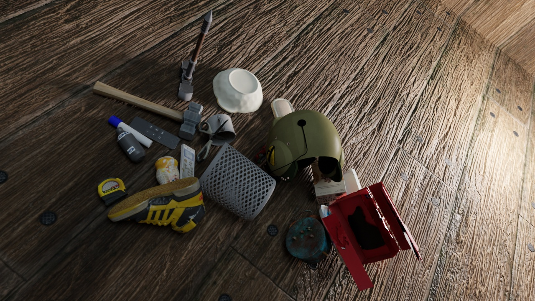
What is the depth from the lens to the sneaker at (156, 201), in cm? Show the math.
Edges: (109, 218), (202, 191)
True span parallel to the image plane ≈ 25.0 cm
Span in pixels = √((202 - 109)² + (218 - 191)²) = 97 px
Focal length ≈ 380 px
Depth = focal length × true span / span in pixels = 380 × 25.0 / 97 = 97.9 cm
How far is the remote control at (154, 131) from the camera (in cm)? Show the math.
Edges: (131, 121), (177, 144)
True span parallel to the image plane ≈ 15.3 cm
Span in pixels = √((177 - 131)² + (144 - 121)²) = 51 px
Depth = focal length × true span / span in pixels = 380 × 15.3 / 51 = 114.0 cm
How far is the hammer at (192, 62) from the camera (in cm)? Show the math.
Edges: (208, 12), (184, 101)
True span parallel to the image plane ≈ 27.6 cm
Span in pixels = √((208 - 184)² + (101 - 12)²) = 92 px
Depth = focal length × true span / span in pixels = 380 × 27.6 / 92 = 114.0 cm
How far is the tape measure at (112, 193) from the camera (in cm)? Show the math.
Edges: (99, 196), (122, 181)
True span parallel to the image plane ≈ 7.2 cm
Span in pixels = √((122 - 99)² + (196 - 181)²) = 27 px
Depth = focal length × true span / span in pixels = 380 × 7.2 / 27 = 101.3 cm
